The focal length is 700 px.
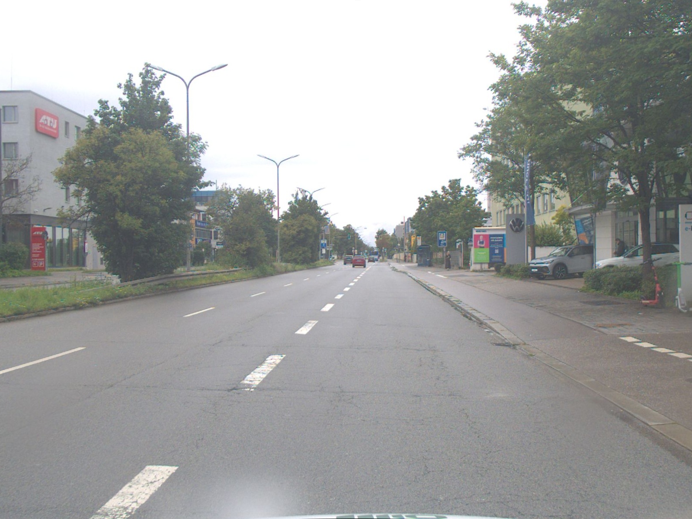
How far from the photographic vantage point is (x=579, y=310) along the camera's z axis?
18.4m

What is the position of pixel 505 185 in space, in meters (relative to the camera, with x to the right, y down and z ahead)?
(9.28, -4.07, 40.44)

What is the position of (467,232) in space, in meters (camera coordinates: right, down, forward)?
(11.26, -2.34, 64.53)

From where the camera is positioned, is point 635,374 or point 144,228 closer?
point 635,374

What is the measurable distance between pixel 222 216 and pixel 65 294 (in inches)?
1165

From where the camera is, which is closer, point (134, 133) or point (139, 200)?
point (134, 133)

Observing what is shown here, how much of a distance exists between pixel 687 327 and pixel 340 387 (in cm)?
893

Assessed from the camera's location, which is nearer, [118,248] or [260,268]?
[118,248]

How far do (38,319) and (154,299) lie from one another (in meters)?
7.77

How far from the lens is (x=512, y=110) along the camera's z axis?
24.2 meters

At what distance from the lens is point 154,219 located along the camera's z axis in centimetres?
2677

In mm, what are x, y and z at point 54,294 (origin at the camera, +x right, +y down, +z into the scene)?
(-7575, 872, 18238)

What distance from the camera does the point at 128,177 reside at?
78.5 ft

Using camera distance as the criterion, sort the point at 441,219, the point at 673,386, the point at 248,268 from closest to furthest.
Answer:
the point at 673,386 → the point at 248,268 → the point at 441,219

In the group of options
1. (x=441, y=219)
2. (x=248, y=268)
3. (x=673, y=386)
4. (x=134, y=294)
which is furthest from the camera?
(x=441, y=219)

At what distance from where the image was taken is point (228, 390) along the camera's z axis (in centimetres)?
810

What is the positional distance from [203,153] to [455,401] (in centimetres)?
2154

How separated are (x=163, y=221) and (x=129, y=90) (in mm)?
5030

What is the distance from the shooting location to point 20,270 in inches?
1999

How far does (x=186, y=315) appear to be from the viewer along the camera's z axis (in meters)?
17.5

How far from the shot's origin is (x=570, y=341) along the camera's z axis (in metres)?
13.0

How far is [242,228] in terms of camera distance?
45.5 m

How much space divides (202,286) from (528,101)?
16.6 m
